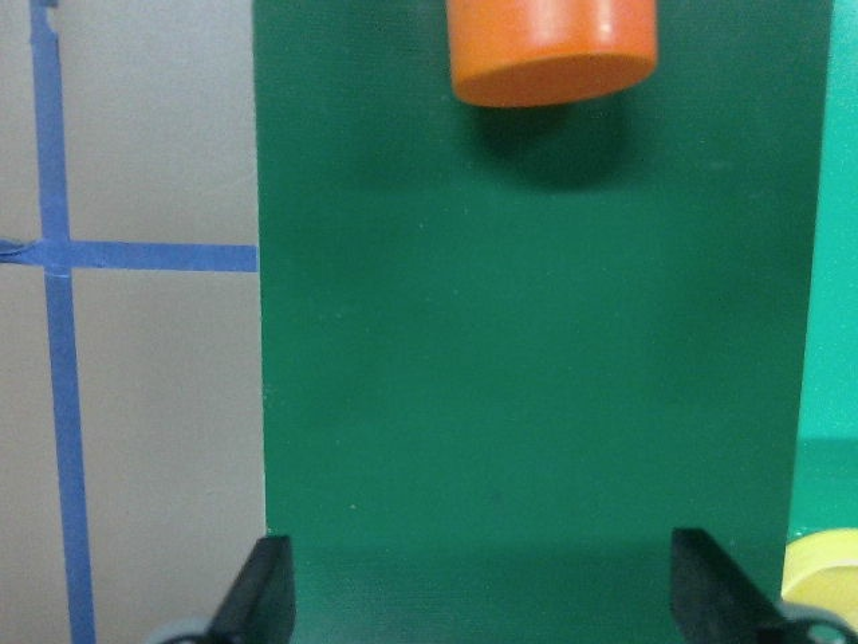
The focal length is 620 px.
What 3D move, in the hand's own frame, puts the fingertips on the orange cylinder? Say it as you would aloud. right one centimetre, up eleven centimetres, back three centimetres
